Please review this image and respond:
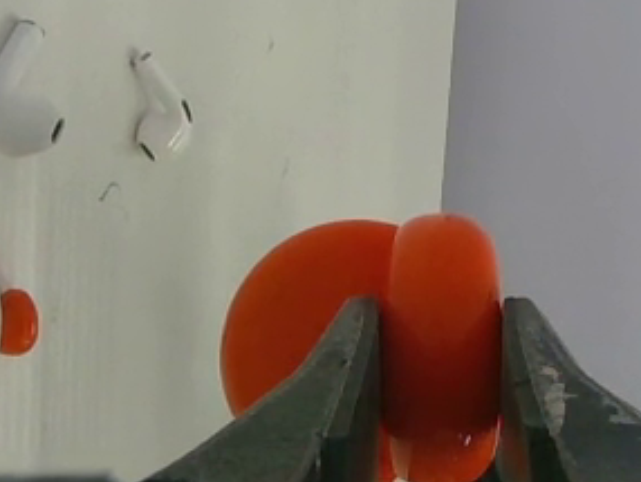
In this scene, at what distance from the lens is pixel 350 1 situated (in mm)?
453

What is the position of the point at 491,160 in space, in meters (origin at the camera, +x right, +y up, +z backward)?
(0.157, 0.074, -0.786)

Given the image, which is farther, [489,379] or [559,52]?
[559,52]

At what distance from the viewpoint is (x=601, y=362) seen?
775mm

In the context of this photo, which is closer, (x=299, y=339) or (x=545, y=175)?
(x=299, y=339)

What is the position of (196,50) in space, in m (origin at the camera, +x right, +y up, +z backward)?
(-0.041, 0.064, -0.301)

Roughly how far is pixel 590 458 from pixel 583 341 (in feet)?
2.407

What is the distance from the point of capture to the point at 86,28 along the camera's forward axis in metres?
0.241

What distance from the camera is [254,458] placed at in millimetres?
84

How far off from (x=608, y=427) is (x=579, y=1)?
72.4 centimetres

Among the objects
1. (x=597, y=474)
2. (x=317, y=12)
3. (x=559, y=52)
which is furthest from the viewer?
(x=559, y=52)

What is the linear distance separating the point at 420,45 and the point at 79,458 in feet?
1.380

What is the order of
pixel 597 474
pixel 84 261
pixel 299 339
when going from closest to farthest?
pixel 597 474 < pixel 299 339 < pixel 84 261

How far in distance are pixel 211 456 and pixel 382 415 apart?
20 mm

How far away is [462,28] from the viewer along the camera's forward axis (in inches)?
30.73

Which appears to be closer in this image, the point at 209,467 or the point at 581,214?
the point at 209,467

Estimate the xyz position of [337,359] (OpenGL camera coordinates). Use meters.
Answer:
(0.002, -0.015, -0.113)

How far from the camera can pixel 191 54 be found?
297 millimetres

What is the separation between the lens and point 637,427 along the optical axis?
0.088m

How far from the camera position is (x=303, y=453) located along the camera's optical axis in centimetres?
8.5

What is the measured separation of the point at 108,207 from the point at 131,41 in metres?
0.049

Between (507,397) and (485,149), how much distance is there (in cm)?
70.8

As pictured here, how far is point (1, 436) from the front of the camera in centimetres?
22.9
